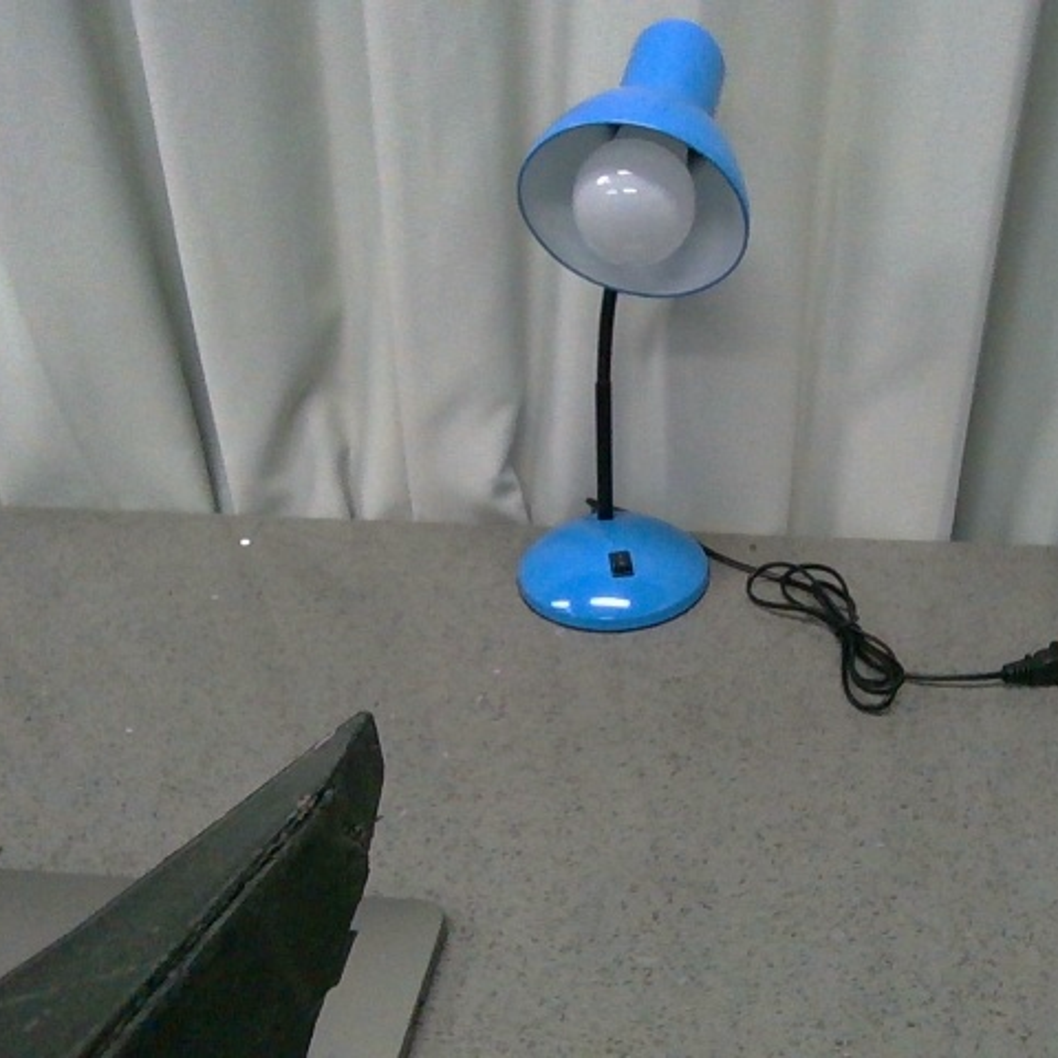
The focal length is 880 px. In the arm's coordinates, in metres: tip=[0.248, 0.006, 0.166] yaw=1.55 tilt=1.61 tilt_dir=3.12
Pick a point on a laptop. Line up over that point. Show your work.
Laptop: pixel (375, 970)
Where the gripper would land: below the picture
Error right in the picture ≈ -0.132 m
Error up in the picture ≈ 0.162 m
Picture right, in the arm's axes = (cos(yaw), sin(yaw)) = (cos(1.55), sin(1.55)) = (0.021, 1.000)
Picture up, in the arm's axes = (-sin(yaw), cos(yaw)) = (-1.000, 0.021)
Move = error right * picture right + error up * picture up = -0.132 * (0.021, 1.000) + 0.162 * (-1.000, 0.021) = (-0.165, -0.129) m
Target = tip + move = (0.248, 0.006) + (-0.165, -0.129) = (0.083, -0.123) m
Distance to move = sqrt((-0.165)^2 + (-0.129)^2) = 0.209 m
Lined up before moving (within 0.02 m)? 0.209 >= 0.02, so no
